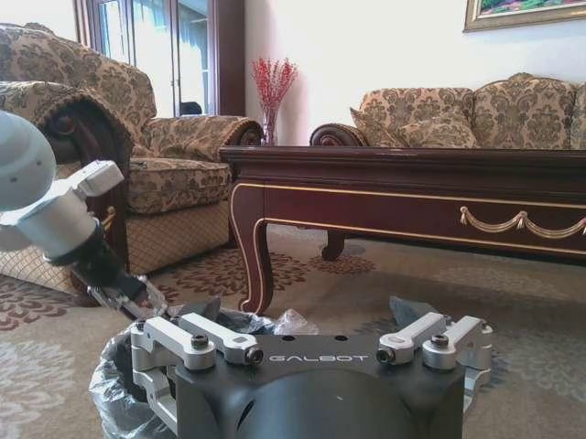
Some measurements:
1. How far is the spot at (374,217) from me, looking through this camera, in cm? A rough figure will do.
87 cm
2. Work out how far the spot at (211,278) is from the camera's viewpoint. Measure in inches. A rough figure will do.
56 in
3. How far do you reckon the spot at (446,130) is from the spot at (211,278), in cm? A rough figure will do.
166 cm
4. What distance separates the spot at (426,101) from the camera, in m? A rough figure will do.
2.37 m
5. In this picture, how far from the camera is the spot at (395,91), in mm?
2473 mm
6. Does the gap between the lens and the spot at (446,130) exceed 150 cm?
Yes
